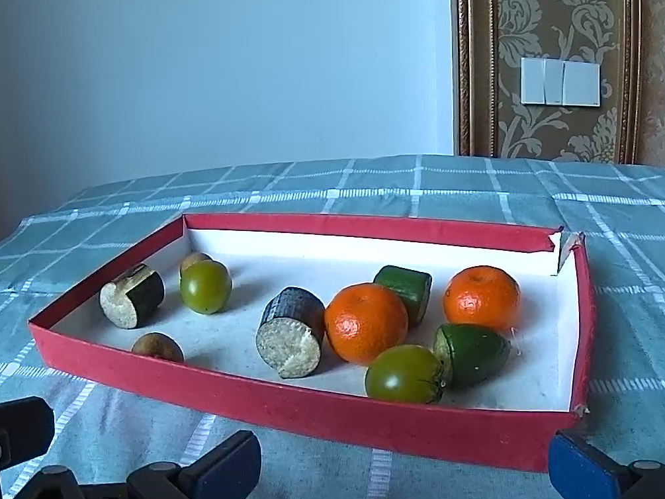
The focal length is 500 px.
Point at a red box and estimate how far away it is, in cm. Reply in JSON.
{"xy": [503, 422], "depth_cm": 18.4}
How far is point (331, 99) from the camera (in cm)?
84.9
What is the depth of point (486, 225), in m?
0.346
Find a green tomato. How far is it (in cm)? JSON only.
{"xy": [206, 282], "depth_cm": 29.9}
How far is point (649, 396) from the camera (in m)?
0.235
